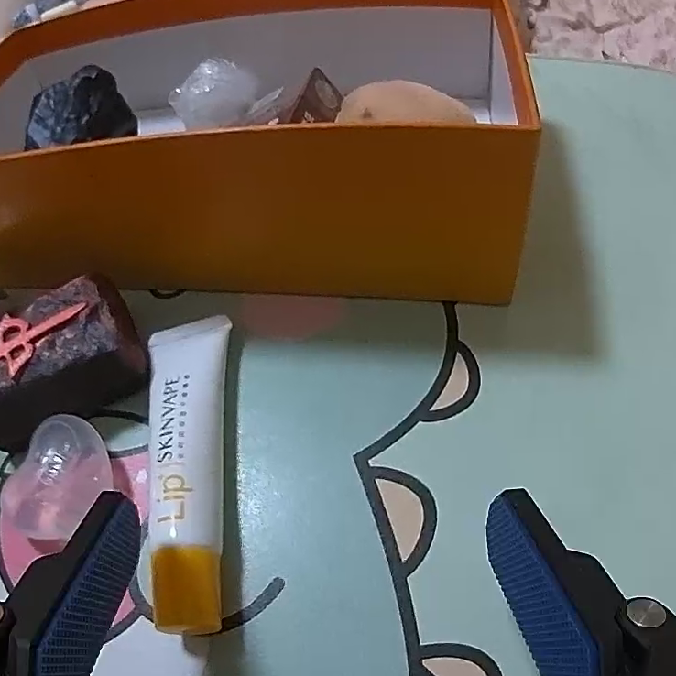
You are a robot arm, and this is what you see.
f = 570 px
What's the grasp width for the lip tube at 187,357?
It's about 0.7 in across.

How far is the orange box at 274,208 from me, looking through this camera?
It's about 6.0 in away.

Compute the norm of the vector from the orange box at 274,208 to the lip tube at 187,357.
They're about 2.0 in apart.

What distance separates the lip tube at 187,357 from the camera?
Around 6.4 in.

